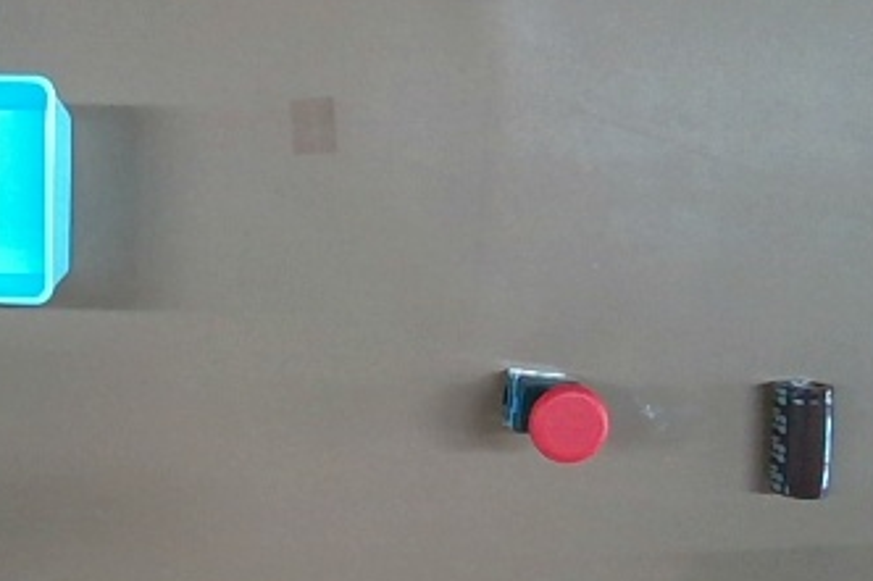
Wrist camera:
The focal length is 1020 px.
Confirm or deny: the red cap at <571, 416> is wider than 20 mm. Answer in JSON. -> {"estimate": true}
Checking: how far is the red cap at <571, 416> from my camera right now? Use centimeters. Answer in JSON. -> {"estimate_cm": 49.1}
